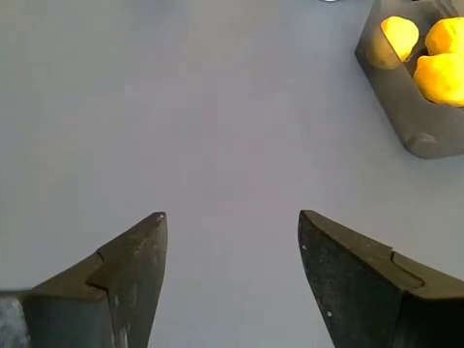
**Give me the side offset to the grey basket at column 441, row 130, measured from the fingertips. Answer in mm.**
right 221

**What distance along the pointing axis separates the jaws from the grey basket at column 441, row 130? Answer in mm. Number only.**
202

